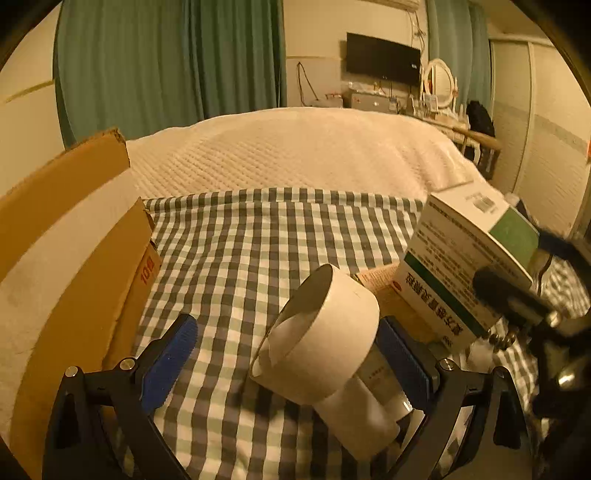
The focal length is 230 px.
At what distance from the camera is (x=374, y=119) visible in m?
0.393

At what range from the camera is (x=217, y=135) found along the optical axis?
339mm

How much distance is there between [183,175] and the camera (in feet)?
0.938

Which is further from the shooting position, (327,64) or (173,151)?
(327,64)

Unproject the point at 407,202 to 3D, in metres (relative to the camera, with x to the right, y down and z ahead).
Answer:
(0.137, -0.057, 0.228)

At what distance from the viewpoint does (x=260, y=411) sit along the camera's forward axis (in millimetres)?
102

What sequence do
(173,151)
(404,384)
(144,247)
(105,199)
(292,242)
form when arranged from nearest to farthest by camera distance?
1. (404,384)
2. (105,199)
3. (144,247)
4. (292,242)
5. (173,151)

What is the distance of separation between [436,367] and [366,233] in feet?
0.521

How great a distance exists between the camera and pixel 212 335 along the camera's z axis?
139 mm

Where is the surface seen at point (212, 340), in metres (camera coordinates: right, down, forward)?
(-0.049, 0.058, 0.135)

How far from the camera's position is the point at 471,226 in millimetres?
75

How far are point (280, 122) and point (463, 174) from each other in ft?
1.097

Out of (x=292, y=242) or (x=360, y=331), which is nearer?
(x=360, y=331)

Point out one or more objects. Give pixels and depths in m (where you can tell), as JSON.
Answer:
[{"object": "cluttered checked cloth", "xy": [236, 259], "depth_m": 0.195}, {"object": "green-and-white carton", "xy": [462, 266], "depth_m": 0.085}, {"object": "white tape roll", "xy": [325, 340], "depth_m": 0.081}, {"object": "cardboard box", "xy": [70, 259]}, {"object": "white cylinder", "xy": [355, 417], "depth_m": 0.087}]

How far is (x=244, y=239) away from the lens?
21.2 centimetres

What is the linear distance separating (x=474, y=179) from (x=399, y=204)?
0.220 metres

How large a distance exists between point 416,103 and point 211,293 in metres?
2.114

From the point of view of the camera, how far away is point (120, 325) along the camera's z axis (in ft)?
0.383
